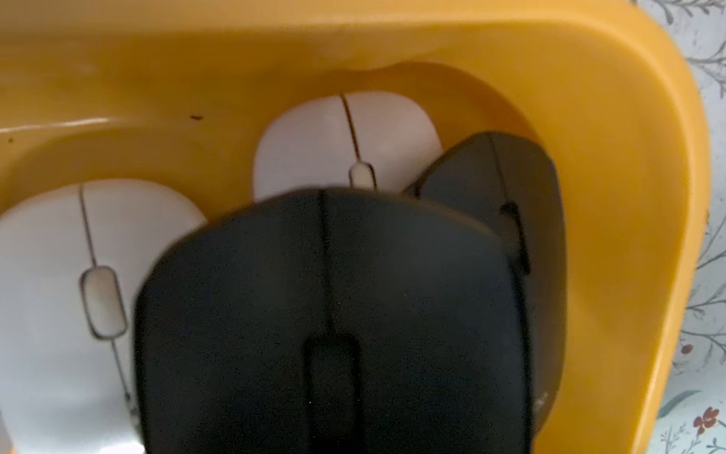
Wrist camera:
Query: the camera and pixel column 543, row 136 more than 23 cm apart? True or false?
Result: false
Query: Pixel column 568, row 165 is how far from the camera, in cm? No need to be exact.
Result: 11 cm
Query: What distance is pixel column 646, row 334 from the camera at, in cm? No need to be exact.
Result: 10 cm
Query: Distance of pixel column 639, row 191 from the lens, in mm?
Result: 99 mm
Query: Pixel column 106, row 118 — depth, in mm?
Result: 102 mm
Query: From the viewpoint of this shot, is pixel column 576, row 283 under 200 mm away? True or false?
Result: true
